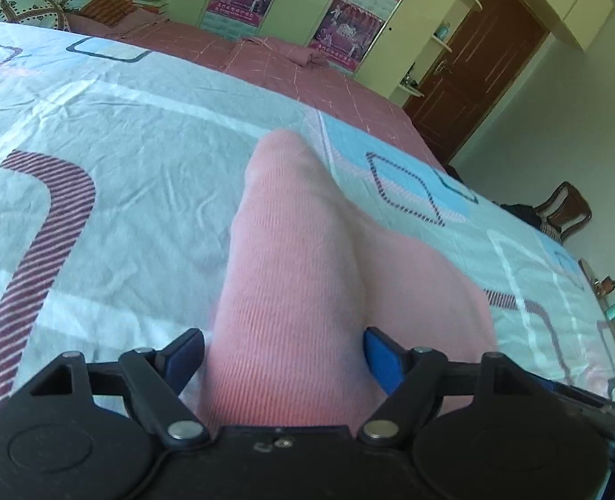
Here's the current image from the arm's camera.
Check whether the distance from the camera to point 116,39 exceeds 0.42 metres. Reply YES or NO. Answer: YES
